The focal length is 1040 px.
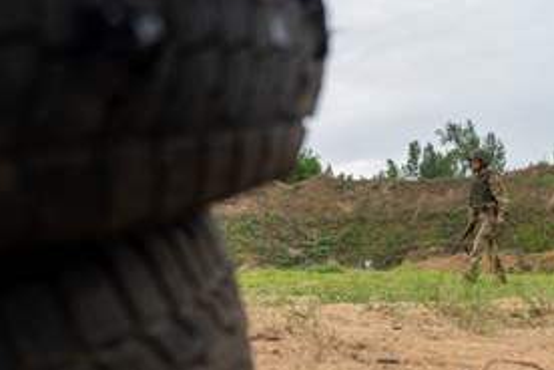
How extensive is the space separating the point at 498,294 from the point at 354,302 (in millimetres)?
1290

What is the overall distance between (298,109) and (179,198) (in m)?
0.30

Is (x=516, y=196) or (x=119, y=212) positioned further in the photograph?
(x=516, y=196)

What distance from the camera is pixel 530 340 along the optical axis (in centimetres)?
508

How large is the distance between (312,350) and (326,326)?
91cm

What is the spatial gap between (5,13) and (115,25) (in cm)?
10

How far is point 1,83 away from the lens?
3.00 feet

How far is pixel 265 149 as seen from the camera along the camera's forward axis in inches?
50.3

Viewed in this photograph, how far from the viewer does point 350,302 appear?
23.8ft

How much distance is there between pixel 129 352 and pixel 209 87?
29 centimetres

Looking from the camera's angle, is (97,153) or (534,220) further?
(534,220)

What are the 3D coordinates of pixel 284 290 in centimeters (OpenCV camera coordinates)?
(6, 84, 828)

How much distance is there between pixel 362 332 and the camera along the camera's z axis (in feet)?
17.6

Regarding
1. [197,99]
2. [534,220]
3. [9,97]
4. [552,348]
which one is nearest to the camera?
[9,97]

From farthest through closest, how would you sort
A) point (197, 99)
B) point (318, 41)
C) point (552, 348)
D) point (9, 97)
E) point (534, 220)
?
point (534, 220) > point (552, 348) > point (318, 41) > point (197, 99) > point (9, 97)

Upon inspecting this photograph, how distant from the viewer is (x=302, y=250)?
23322mm

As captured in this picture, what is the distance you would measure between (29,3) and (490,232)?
12512 millimetres

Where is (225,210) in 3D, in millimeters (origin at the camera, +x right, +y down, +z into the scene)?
(-1184, 595, 24497)

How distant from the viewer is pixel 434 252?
2362 cm

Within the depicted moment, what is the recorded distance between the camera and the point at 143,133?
40.8 inches

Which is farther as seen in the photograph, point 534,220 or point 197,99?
point 534,220

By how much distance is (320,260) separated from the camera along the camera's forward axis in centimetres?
2324

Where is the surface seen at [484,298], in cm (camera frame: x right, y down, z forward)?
(148, 81, 726)
